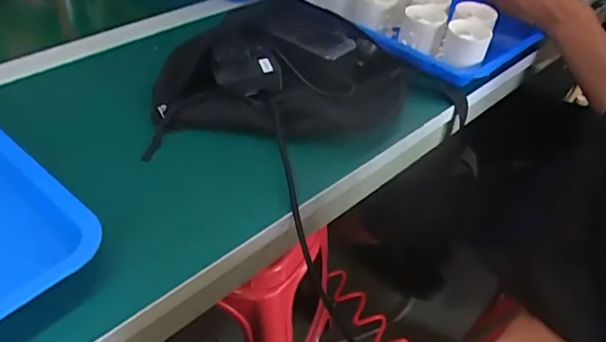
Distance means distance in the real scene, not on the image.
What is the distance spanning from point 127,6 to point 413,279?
90.6 cm

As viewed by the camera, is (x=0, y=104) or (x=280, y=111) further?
(x=0, y=104)

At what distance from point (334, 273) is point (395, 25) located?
1.959 feet

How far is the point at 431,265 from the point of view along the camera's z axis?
123.9 centimetres

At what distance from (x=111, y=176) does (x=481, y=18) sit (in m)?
0.488

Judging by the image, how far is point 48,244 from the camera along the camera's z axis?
41.0cm

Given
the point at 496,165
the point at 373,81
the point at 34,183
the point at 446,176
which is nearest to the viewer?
the point at 34,183

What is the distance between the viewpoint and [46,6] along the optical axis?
1.190m

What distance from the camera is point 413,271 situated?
1.246m

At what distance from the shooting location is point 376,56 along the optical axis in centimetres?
61.6

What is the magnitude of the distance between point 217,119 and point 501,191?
722 mm

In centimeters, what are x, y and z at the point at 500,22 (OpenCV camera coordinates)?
(24.5, -18.5, 66.0)

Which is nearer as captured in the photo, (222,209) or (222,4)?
(222,209)

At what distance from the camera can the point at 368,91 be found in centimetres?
58.4

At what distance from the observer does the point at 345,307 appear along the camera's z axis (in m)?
1.170

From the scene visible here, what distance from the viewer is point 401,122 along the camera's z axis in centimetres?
56.7

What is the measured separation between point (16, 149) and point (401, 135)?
1.222ft

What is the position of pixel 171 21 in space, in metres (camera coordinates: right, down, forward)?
(-0.197, -0.223, 0.767)

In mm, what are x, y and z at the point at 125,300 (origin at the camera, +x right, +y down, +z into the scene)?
(-220, 160, 640)

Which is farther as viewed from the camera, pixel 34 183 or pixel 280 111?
pixel 280 111

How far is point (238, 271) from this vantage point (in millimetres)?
444

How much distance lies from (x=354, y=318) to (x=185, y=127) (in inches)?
28.92

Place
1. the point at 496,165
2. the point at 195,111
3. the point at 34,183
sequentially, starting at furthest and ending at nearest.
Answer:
the point at 496,165 > the point at 195,111 > the point at 34,183
